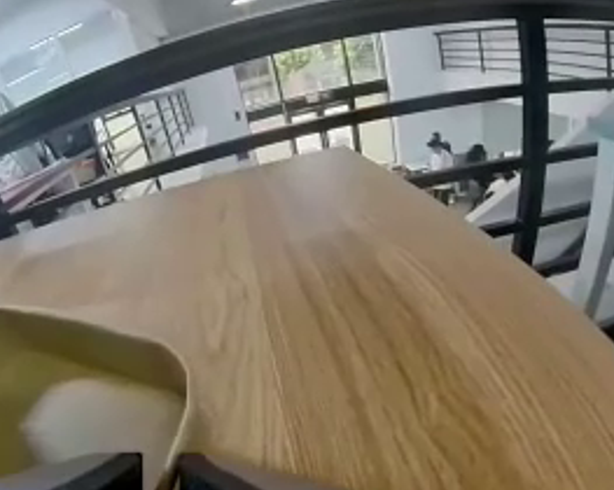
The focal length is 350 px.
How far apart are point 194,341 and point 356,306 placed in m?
0.124

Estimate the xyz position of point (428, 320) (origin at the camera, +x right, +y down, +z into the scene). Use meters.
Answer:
(0.085, 0.050, 0.254)

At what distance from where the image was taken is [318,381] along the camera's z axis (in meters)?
0.213

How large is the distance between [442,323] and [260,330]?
12.7 centimetres

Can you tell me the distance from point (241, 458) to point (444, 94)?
2.937 feet

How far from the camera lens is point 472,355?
0.222 meters

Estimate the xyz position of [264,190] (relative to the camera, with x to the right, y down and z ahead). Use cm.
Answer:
(-6.1, -8.4, 54.4)

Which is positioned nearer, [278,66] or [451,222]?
[451,222]

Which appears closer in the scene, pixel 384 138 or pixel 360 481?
pixel 360 481

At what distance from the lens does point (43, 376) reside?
0.136 meters

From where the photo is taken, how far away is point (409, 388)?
0.671ft

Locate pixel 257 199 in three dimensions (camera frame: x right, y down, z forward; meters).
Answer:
(-0.067, -0.066, 0.510)

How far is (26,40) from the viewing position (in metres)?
3.761

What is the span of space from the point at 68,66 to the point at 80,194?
5.336 meters

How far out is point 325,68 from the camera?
7944mm

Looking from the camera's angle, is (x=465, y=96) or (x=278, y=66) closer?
(x=465, y=96)

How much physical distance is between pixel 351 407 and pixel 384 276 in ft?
0.436

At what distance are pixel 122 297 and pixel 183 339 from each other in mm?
113

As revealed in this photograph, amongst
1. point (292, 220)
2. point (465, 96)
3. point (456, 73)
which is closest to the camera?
point (292, 220)

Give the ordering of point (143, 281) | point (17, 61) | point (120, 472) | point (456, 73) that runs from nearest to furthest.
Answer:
point (120, 472) < point (143, 281) < point (17, 61) < point (456, 73)

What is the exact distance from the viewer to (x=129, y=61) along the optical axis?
0.617 meters

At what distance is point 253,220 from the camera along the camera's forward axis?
0.444 m

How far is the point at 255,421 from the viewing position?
188mm
